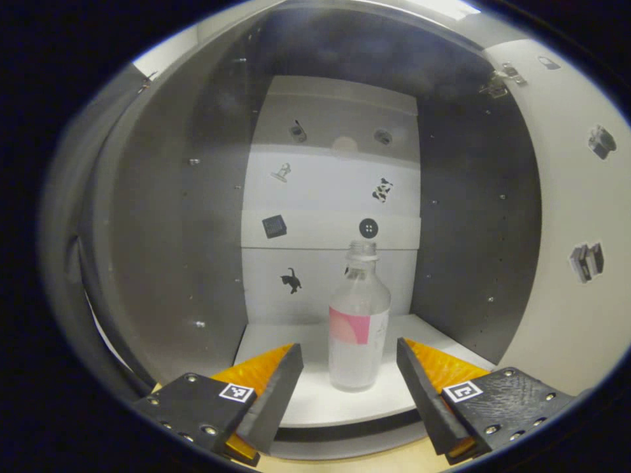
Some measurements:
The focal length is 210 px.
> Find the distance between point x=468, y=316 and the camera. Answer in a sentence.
Point x=468, y=316 appears at a camera distance of 25.4 centimetres.
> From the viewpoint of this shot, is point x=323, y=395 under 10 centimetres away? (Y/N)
N.
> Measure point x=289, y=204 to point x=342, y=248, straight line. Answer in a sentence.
The segment joining point x=289, y=204 and point x=342, y=248 has a length of 14.1 centimetres.
